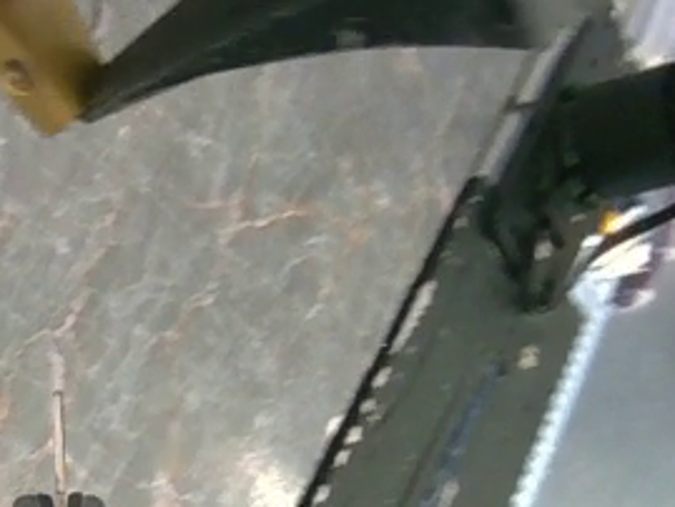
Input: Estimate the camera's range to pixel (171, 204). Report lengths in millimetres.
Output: 414 mm
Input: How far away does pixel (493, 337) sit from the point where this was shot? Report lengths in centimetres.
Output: 56.9 cm
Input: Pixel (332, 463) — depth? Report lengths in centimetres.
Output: 46.6 cm
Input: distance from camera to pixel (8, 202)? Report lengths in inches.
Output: 14.0 in
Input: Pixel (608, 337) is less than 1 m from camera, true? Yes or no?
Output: yes
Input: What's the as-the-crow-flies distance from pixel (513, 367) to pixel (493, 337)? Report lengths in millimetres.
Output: 21 mm
